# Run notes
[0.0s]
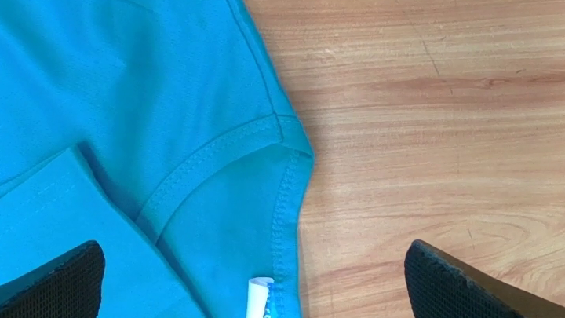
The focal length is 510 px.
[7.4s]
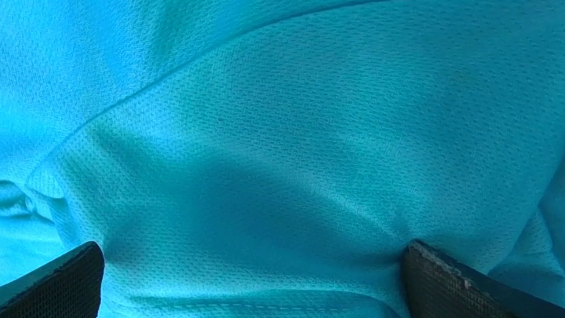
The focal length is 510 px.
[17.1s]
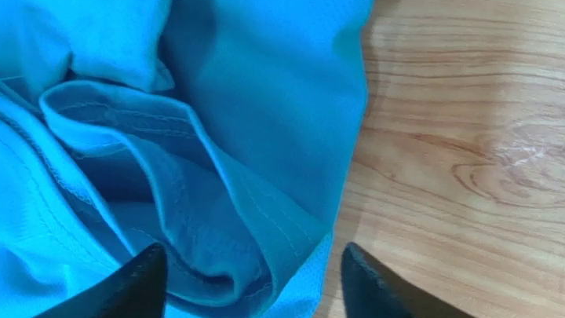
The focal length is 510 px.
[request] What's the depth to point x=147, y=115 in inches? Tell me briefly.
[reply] Close to 6.4in.
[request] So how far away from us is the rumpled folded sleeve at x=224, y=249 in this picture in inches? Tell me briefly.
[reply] Maybe 5.9in.
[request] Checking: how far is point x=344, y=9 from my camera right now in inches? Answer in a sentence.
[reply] The camera is 5.5in from point x=344, y=9.
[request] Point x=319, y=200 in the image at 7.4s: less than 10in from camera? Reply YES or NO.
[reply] YES.
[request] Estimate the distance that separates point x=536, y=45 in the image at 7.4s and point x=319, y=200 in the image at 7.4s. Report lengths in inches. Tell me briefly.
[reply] Somewhere around 2.6in.
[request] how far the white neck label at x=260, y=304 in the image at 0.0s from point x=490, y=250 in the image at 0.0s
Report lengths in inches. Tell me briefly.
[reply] Straight line: 4.9in.
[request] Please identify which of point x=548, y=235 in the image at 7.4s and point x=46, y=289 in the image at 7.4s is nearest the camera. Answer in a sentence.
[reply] Point x=46, y=289 in the image at 7.4s is the nearer one.
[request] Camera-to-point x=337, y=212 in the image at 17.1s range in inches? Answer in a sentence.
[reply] Point x=337, y=212 in the image at 17.1s sits about 7.0in away.
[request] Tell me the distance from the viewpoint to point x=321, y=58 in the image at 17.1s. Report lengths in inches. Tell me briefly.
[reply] Looks like 5.9in.
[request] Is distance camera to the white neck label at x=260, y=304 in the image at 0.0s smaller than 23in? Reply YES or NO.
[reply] YES.
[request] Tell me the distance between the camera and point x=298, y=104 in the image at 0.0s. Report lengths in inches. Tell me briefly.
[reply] Roughly 9.9in from the viewpoint.
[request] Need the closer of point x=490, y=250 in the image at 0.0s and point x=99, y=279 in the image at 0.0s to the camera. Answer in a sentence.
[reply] Point x=99, y=279 in the image at 0.0s is in front.
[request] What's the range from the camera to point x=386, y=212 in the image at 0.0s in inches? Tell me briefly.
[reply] Somewhere near 10.3in.
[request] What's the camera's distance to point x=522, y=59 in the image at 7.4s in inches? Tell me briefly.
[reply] About 4.6in from the camera.
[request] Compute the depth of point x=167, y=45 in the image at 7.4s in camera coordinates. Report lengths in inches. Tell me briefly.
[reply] Around 5.5in.
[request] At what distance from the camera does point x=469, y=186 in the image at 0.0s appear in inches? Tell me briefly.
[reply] 10.4in from the camera.
